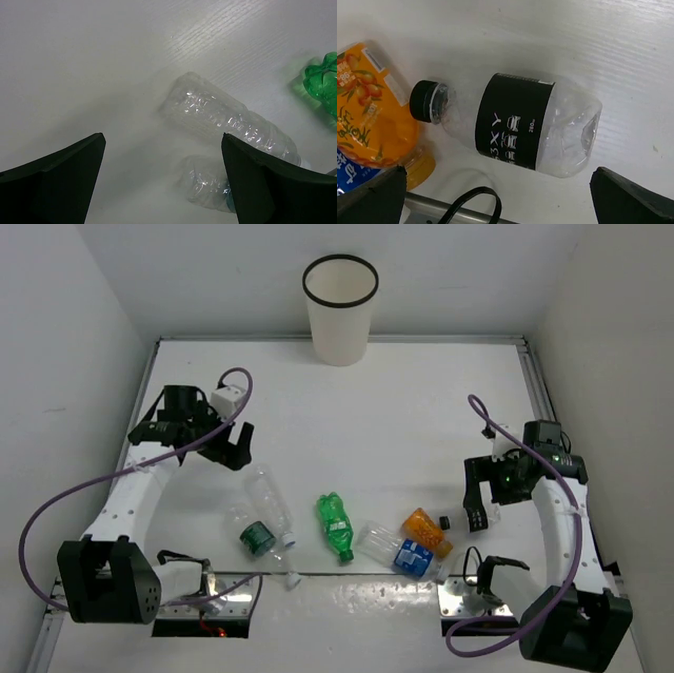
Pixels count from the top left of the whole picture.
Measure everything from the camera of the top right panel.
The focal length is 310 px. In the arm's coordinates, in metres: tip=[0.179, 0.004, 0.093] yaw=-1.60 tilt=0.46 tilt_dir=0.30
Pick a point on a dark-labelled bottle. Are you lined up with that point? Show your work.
Dark-labelled bottle: pixel (517, 125)
Where the gripper would land: (511, 129)
Error right in the image: about 0.003 m
Error up in the image: about 0.003 m
Image right, in the arm's axes = (cos(yaw), sin(yaw)) = (cos(-1.60), sin(-1.60)) = (-0.029, -1.000)
Image up, in the arm's axes = (-sin(yaw), cos(yaw)) = (1.000, -0.029)
Move = error right * image right + error up * image up = 0.003 * (-0.029, -1.000) + 0.003 * (1.000, -0.029) = (0.003, -0.003) m
Goal = tip + move = (0.179, 0.004) + (0.003, -0.003) = (0.182, 0.001) m
Distance to move = sqrt(0.003^2 + (-0.003)^2) = 0.004 m
Lined up (within 0.02 m)? 0.004 < 0.02, so yes
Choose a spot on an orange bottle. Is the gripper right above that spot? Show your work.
Orange bottle: pixel (359, 113)
Where the gripper would land: (511, 129)
Error right in the image: about -0.110 m
Error up in the image: about 0.003 m
Image right, in the arm's axes = (cos(yaw), sin(yaw)) = (cos(-1.60), sin(-1.60)) = (-0.029, -1.000)
Image up, in the arm's axes = (-sin(yaw), cos(yaw)) = (1.000, -0.029)
Move = error right * image right + error up * image up = -0.110 * (-0.029, -1.000) + 0.003 * (1.000, -0.029) = (0.006, 0.110) m
Goal = tip + move = (0.179, 0.004) + (0.006, 0.110) = (0.185, 0.114) m
Distance to move = sqrt(0.006^2 + 0.110^2) = 0.110 m
Lined up (within 0.02 m)? 0.110 >= 0.02, so no
